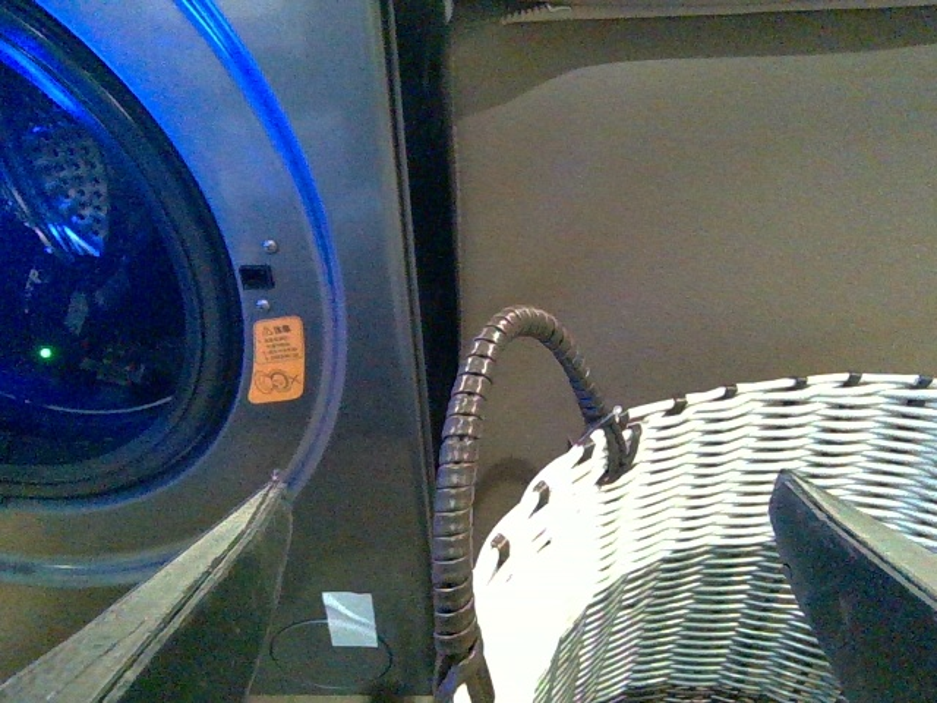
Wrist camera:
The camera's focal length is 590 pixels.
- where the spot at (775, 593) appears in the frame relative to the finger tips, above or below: Below.
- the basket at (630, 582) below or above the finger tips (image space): Below.
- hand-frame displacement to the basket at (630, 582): Right by 8.8 centimeters, down by 22.1 centimeters, forward by 15.9 centimeters.
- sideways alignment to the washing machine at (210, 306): Left by 16.7 centimeters.
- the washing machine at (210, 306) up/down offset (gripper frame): Down by 8.1 centimeters.
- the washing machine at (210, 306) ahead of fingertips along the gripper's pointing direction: 24.7 centimeters.
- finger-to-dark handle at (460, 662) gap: 8.6 centimeters.
